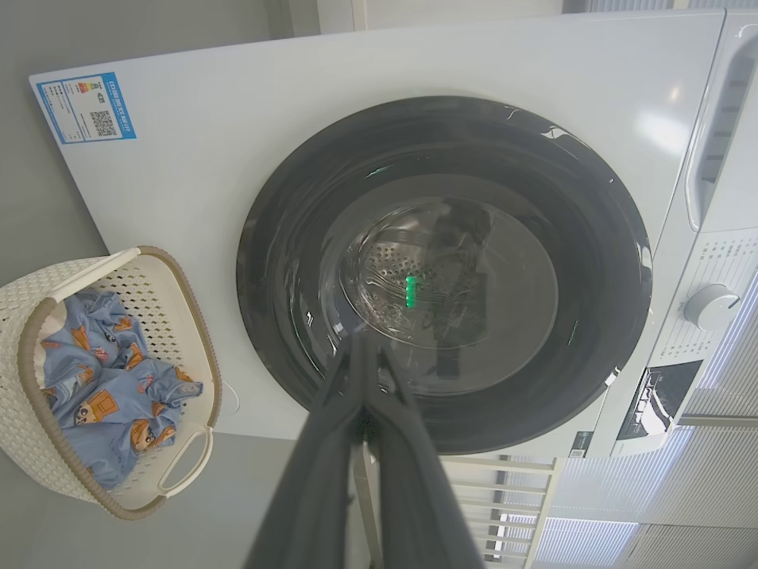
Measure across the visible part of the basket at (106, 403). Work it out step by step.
True size ≈ 29.5 cm
Opposite edges: (40, 270), (158, 507)
Size in pixels = √((158 - 40)² + (507 - 270)²) = 265 px
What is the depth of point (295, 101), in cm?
38.9
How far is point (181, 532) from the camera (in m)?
0.693
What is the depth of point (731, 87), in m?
0.328
